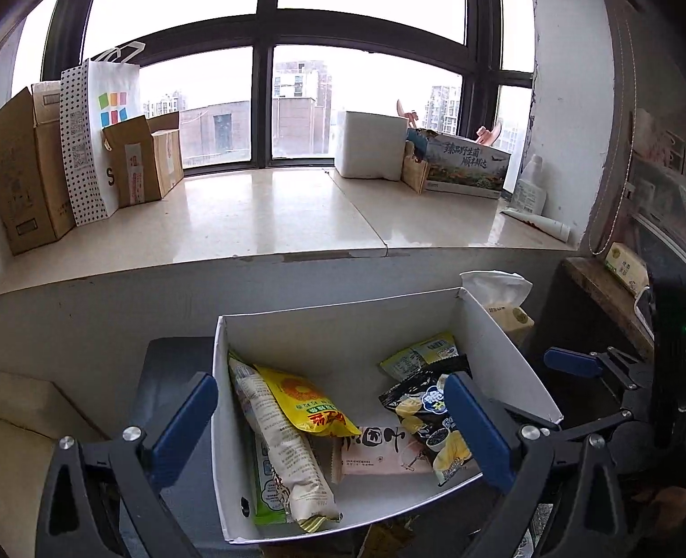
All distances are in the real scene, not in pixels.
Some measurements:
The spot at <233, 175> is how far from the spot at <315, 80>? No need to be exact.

0.39 m

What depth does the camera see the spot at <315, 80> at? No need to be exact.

0.68 m

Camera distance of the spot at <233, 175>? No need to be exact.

0.68 m

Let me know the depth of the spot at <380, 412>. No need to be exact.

0.30 m

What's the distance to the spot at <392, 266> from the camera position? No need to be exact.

0.39 m

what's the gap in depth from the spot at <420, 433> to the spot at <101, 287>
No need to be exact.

0.05 m

